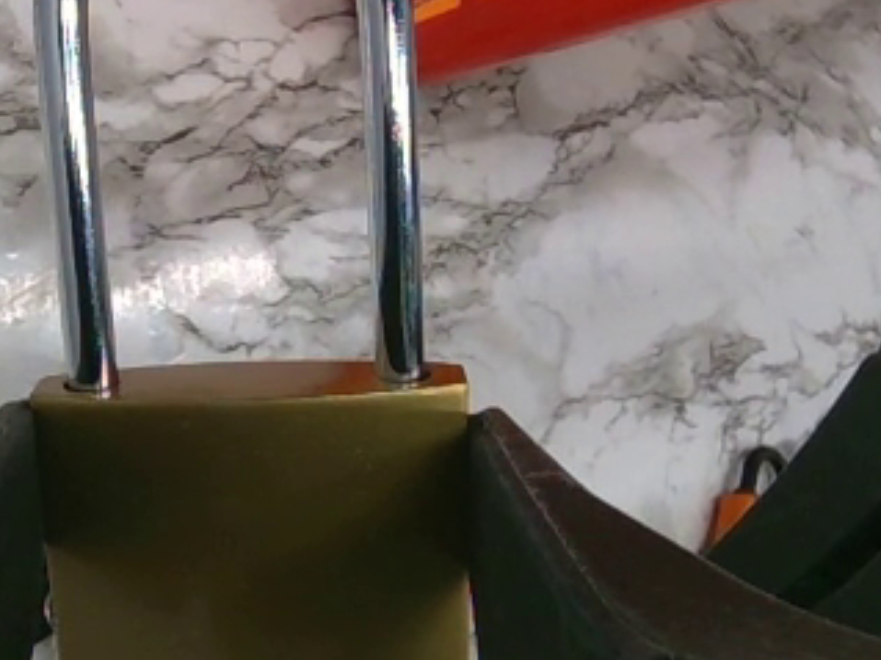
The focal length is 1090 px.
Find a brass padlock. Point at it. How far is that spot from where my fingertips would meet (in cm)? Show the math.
Where the fingertips would meet: at (262, 434), depth ≈ 14.9 cm
Brass padlock: at (249, 517), depth ≈ 13.9 cm
Ahead = object depth − fingertip depth = 13.9 − 14.9 = -1.0 cm
Right of the fingertips ≈ -0.1 cm
Down from the fingertips ≈ 1.0 cm
Straight-line distance = √(ahead² + right² + down²) = √((-1.0)² + (-0.1)² + 1.0²) = 1.4 cm
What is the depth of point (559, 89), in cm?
43.0
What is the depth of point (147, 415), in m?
0.136
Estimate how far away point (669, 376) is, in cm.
44.5
